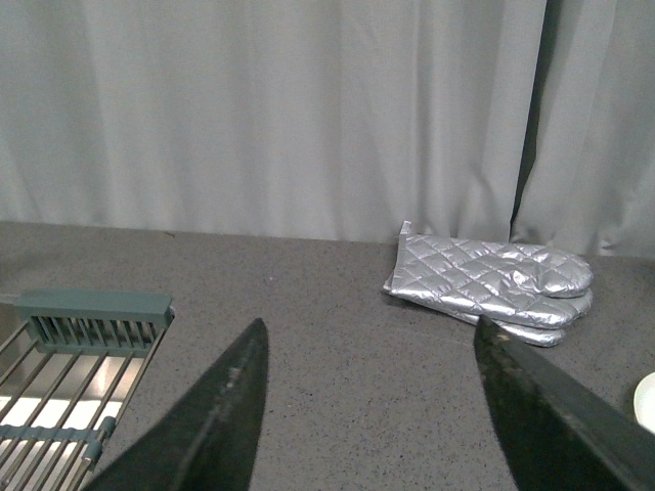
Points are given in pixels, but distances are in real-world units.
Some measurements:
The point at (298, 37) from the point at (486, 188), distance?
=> ~336 millimeters
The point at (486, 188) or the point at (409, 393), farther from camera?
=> The point at (486, 188)
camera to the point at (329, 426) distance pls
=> ~385 millimeters
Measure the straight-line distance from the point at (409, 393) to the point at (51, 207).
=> ~650 millimeters
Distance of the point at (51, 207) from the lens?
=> ~685 millimeters
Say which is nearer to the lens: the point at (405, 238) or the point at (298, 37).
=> The point at (298, 37)
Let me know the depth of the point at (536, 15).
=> ~472 millimeters
